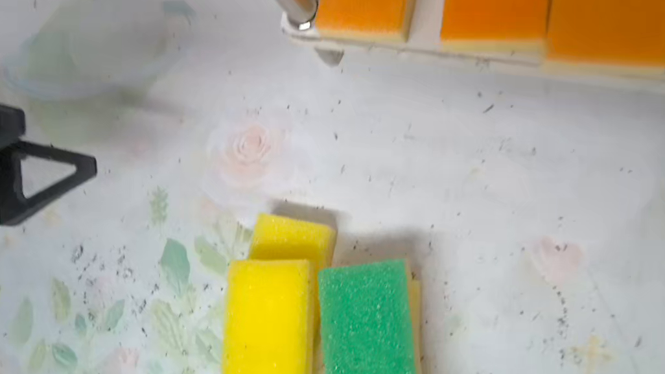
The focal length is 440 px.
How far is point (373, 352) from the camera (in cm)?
31.4
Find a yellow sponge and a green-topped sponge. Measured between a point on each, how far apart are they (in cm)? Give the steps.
Yellow sponge: at (267, 343), depth ≈ 33.5 cm
Green-topped sponge: at (371, 349), depth ≈ 31.5 cm
Gap in the image plane ≈ 7.9 cm
Depth gap = 33.5 - 31.5 = 2.0 cm
Straight-line distance = √(gap in the image plane² + depth gap²) = √(7.9² + 2.0²) = 8.1 cm
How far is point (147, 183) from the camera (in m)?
0.45
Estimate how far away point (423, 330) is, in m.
0.35
